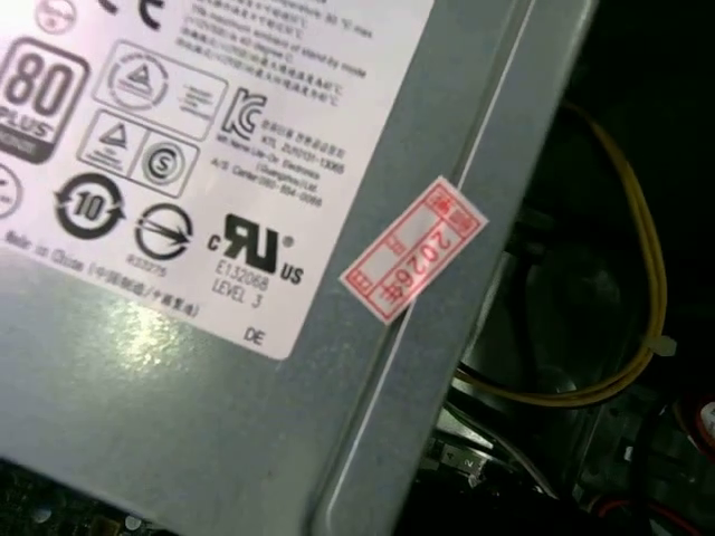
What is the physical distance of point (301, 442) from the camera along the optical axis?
4.4cm

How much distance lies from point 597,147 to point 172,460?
0.117 meters

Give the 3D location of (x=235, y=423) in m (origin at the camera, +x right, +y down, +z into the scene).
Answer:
(-0.012, 0.015, 0.044)

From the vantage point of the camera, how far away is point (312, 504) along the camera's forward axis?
4.3cm

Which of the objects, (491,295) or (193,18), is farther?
(491,295)

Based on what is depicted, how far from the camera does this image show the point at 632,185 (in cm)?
11.0

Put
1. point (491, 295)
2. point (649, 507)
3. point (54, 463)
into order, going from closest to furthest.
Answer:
point (54, 463), point (649, 507), point (491, 295)

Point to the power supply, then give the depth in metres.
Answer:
(223, 223), 0.045 metres

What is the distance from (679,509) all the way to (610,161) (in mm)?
166

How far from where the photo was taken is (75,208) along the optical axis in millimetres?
45

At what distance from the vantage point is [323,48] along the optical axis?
0.047 metres

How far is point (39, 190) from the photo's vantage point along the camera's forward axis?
4.6 cm

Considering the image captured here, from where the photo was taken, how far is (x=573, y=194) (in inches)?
6.80

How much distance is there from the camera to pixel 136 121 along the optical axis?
0.046 m

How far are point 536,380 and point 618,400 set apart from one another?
0.034 m

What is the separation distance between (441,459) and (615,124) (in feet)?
0.459

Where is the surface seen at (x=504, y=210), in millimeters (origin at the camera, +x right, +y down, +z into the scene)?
(15, -7, 46)

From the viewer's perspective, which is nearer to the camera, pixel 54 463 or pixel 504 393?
pixel 54 463
